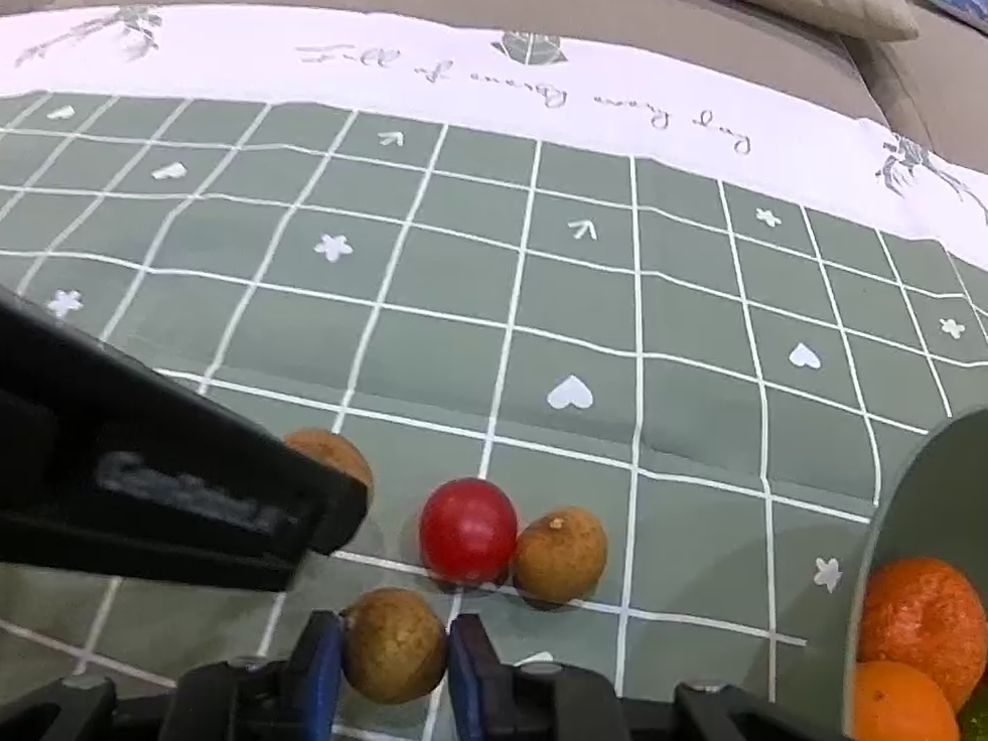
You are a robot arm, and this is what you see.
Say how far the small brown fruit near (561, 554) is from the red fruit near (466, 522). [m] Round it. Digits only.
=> 0.03
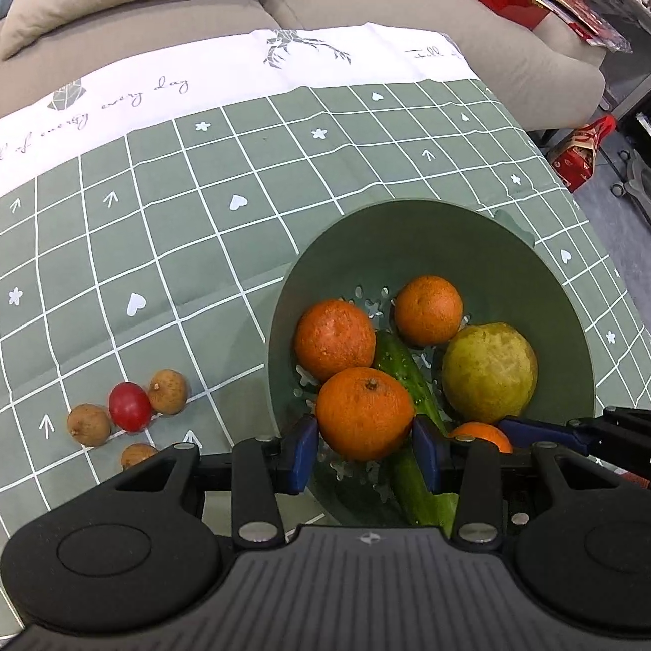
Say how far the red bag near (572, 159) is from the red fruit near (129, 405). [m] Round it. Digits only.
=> 1.27
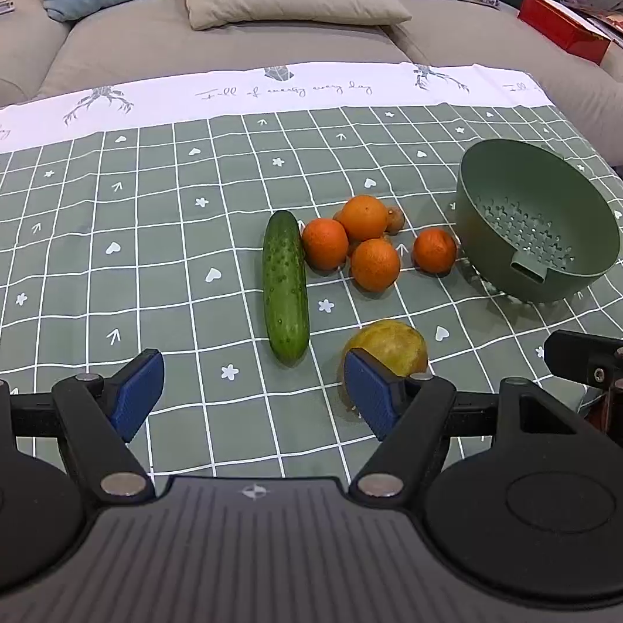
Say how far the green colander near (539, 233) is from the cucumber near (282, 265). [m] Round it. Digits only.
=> 0.33
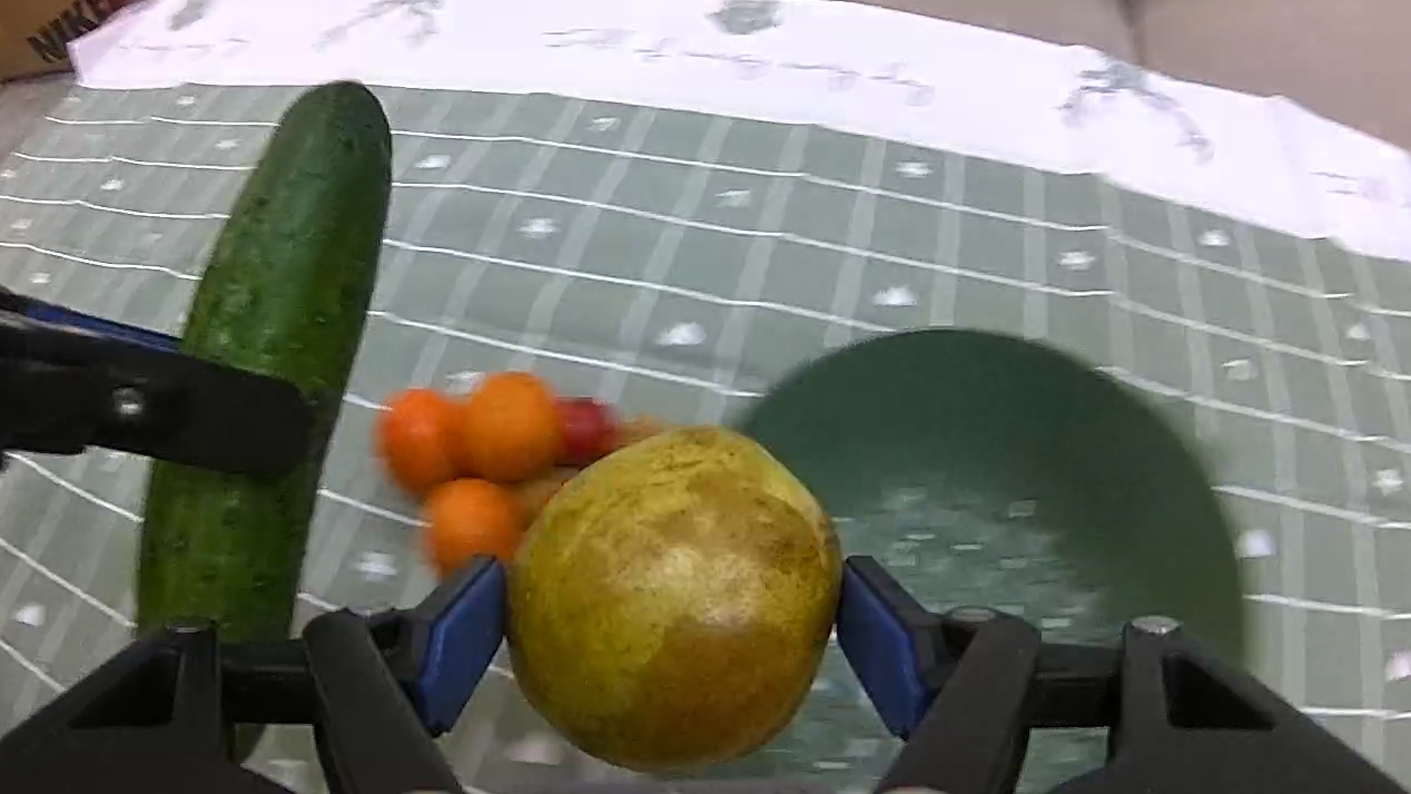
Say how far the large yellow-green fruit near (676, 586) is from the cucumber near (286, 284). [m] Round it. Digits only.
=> 0.09
